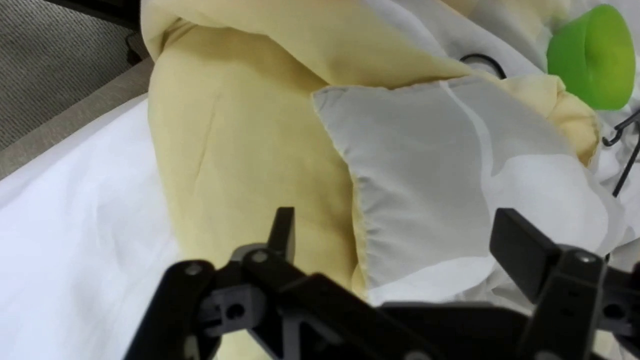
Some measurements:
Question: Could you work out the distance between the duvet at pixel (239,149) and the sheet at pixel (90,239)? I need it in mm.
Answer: 97mm

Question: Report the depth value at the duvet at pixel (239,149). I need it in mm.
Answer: 219mm

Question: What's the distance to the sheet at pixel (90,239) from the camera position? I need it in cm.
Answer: 20.6cm

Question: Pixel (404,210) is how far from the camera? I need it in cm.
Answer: 19.2cm

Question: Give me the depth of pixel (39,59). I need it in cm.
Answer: 71.4cm

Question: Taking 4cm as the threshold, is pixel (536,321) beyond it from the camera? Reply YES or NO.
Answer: YES

